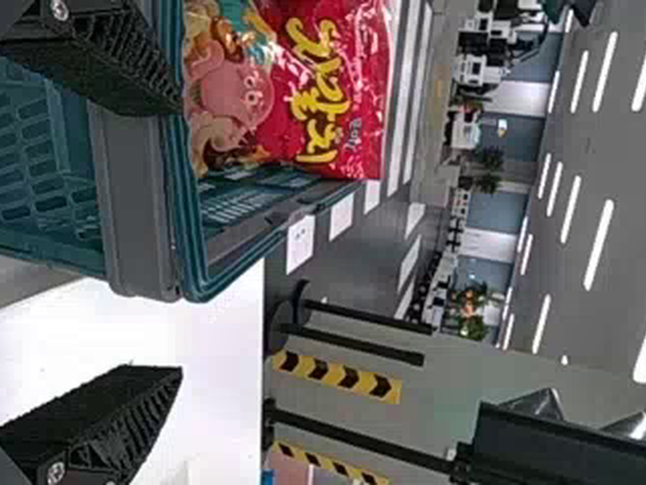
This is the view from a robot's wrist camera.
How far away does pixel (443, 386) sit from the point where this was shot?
The camera is 2.503 metres from pixel (443, 386).
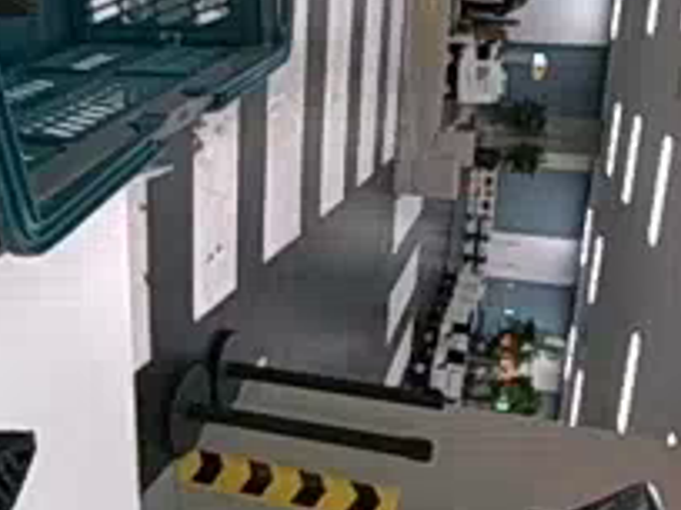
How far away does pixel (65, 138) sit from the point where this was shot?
The camera is 0.307 metres from pixel (65, 138).
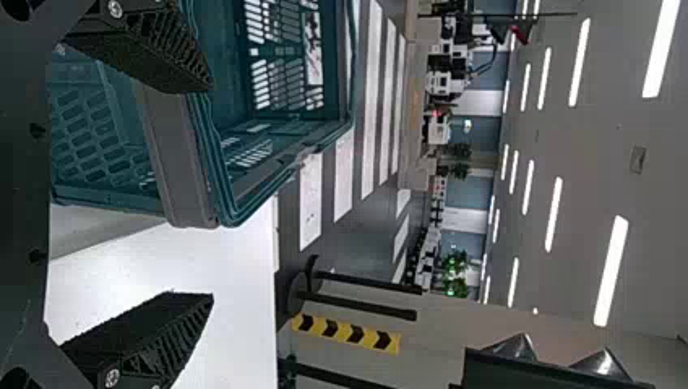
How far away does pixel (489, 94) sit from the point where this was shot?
The camera is 12.948 metres from pixel (489, 94).
